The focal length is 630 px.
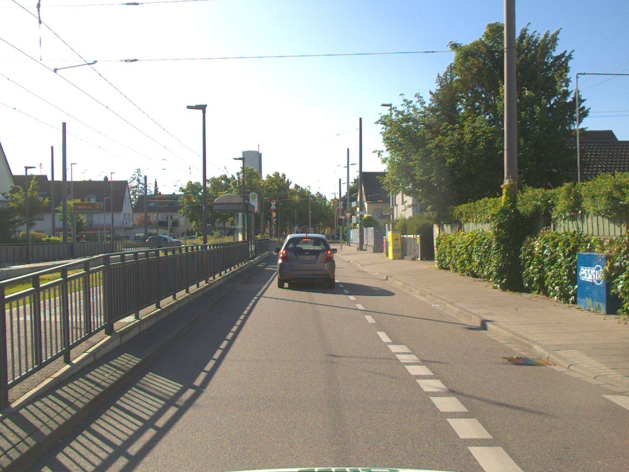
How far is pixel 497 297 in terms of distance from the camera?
13950mm

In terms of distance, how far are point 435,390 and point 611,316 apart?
5.77 meters

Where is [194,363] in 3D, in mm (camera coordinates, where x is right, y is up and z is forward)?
(-1432, -1447, 7558)

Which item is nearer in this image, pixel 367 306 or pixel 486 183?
pixel 367 306

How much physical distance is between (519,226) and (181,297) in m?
8.24

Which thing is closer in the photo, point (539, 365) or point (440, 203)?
point (539, 365)

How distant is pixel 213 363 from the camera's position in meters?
7.58

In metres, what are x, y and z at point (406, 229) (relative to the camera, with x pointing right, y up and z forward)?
(5.27, 0.37, 36.35)

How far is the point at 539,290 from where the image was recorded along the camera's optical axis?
14427 mm

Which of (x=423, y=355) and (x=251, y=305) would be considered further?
(x=251, y=305)

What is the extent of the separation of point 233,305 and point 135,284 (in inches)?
178

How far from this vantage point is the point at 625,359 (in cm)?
753

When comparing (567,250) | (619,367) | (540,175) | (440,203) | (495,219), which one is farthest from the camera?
(440,203)

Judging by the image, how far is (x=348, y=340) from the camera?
923cm

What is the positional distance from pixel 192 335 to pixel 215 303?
11.7 feet

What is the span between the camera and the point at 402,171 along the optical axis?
27.6 m

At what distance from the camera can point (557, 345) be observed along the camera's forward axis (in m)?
8.23

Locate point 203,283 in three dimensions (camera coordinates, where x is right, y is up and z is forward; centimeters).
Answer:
(-288, -116, 1649)

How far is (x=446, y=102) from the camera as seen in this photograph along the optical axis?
25325mm

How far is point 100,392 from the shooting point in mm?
5780

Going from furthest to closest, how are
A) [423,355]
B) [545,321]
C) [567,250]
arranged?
1. [567,250]
2. [545,321]
3. [423,355]

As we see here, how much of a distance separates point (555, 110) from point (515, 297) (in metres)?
11.0

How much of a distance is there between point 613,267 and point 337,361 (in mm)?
6103
